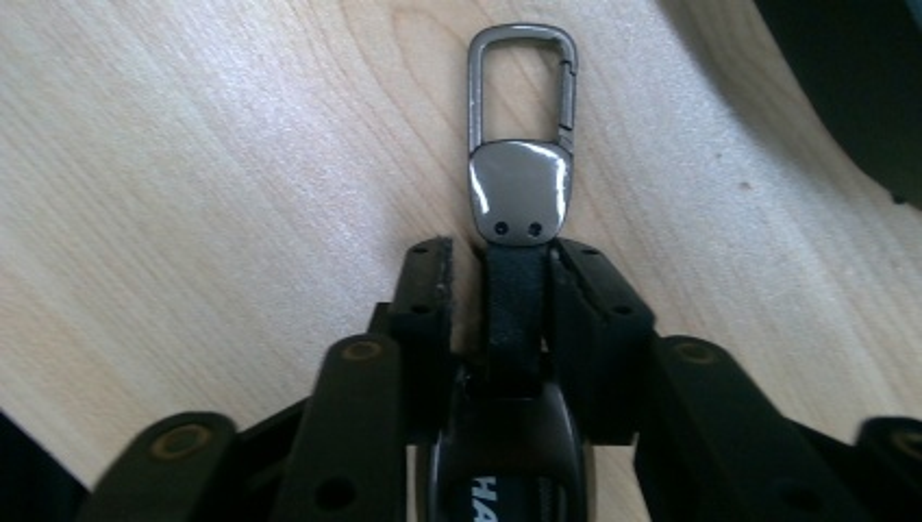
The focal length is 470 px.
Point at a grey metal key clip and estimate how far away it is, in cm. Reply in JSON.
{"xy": [520, 168], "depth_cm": 8.4}
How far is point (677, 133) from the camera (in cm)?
9.9
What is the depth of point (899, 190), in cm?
9.2
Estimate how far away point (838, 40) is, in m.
0.080
